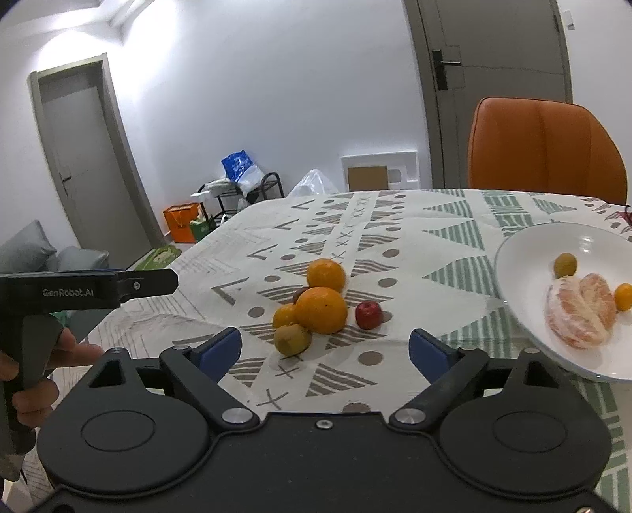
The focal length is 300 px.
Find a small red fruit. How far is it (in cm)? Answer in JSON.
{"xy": [368, 314], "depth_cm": 23.6}
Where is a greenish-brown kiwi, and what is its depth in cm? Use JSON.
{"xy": [292, 339], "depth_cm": 22.6}
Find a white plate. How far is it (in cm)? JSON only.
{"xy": [517, 252], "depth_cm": 23.4}
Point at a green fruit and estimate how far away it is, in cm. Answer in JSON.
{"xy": [565, 265], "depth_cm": 21.2}
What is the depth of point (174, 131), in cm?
204.9
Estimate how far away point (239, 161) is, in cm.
185.7
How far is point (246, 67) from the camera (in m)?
1.58
